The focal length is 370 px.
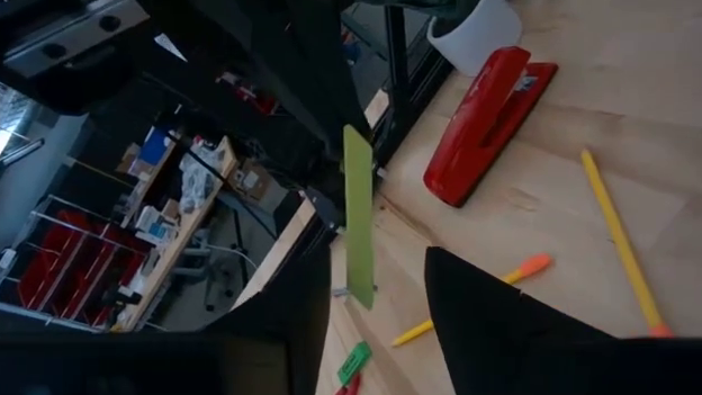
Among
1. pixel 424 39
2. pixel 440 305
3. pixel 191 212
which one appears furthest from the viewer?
pixel 191 212

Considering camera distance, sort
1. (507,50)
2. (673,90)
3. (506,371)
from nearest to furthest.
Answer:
(506,371)
(673,90)
(507,50)

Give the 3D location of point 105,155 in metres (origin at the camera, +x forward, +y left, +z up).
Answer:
(3.961, 2.686, 0.454)

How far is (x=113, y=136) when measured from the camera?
12.981 feet

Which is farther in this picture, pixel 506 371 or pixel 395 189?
pixel 395 189

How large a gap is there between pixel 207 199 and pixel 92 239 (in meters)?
2.784

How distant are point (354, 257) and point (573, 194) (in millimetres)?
272

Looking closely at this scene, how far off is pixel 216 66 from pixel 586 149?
0.308 m

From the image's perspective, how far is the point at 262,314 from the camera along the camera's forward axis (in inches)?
2.54

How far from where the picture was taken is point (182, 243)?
6.499 ft

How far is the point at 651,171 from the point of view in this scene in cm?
26.3

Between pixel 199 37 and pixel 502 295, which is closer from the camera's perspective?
pixel 502 295

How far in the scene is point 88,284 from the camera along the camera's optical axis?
3835 millimetres

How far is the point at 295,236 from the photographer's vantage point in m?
0.678

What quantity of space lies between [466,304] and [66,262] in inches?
190.50

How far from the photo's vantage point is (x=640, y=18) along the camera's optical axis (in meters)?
0.331

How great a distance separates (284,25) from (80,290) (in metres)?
4.855

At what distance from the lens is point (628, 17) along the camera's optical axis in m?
0.343

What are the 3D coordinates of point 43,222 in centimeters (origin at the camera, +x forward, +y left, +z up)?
(380.7, 324.5, -26.2)

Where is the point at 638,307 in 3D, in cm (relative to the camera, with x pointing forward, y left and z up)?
(23.1, -18.5, -7.1)

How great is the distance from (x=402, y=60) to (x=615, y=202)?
1.084 feet

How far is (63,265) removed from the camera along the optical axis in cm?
379.8

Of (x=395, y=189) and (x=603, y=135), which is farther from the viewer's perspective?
(x=395, y=189)
